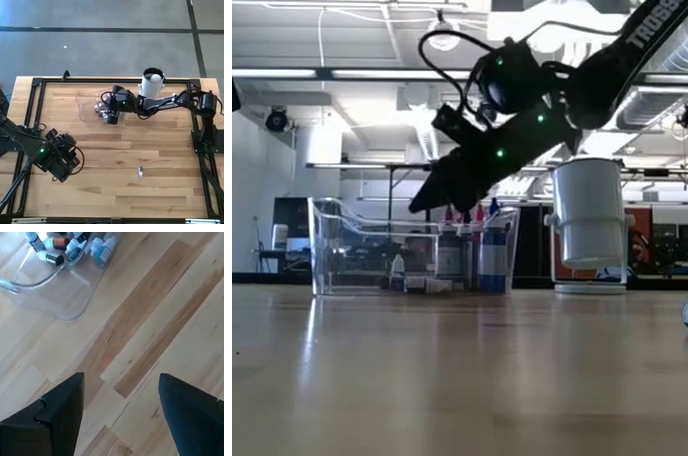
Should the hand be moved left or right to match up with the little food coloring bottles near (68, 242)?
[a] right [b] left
[b]
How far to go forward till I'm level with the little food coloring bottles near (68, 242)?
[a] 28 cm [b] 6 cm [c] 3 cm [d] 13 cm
[a]
